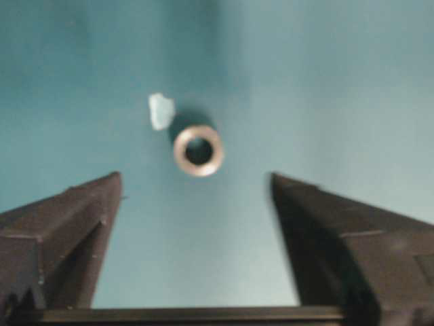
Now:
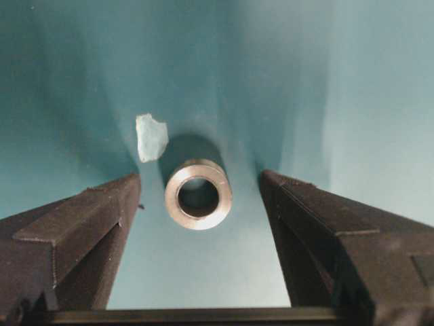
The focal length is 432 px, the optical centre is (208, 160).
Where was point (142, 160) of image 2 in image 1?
[154, 127]
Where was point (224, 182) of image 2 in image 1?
[218, 140]
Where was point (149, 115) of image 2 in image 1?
[159, 94]
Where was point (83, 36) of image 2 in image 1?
[110, 39]
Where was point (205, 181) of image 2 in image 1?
[204, 139]
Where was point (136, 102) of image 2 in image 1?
[150, 85]
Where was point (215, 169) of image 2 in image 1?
[211, 131]
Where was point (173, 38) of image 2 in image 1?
[174, 37]
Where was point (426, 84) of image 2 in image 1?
[360, 60]
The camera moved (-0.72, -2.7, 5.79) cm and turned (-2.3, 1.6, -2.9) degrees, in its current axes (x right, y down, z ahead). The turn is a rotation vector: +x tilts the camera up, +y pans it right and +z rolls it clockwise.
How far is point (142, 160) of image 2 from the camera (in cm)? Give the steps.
In image 1: (154, 127)
Lens distortion: small
Corrected for the turn = (154, 127) rotated by (2.3, -1.6, 2.9) degrees = (144, 106)
Shift in y = 106 - 160 = -54 px
Pixels from centre = 106 - 160 = -54 px
Depth = (focal length * move down - pixels from centre * move ahead) / shift = (432 * (-2.7) - (-54) * 5.79) / (-54) = (-1166.4 - (-312.66)) / (-54) = -853.74 / (-54) = 15.8 cm
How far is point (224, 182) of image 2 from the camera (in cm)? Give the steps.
In image 1: (218, 140)
Lens distortion: small
Corrected for the turn = (218, 140) rotated by (2.3, -1.6, 2.9) degrees = (207, 123)
Shift in y = 123 - 182 = -59 px
Pixels from centre = 123 - 160 = -37 px
Depth = (focal length * move down - pixels from centre * move ahead) / shift = (432 * (-2.7) - (-37) * 5.79) / (-59) = (-1166.4 - (-214.23)) / (-59) = -952.17 / (-59) = 16.1 cm
